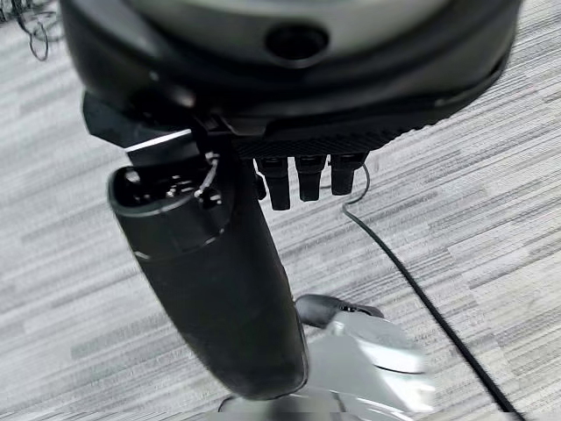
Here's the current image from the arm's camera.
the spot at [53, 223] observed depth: 25.9 inches
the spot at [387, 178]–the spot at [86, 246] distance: 29.0 inches
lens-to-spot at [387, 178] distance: 24.7 inches
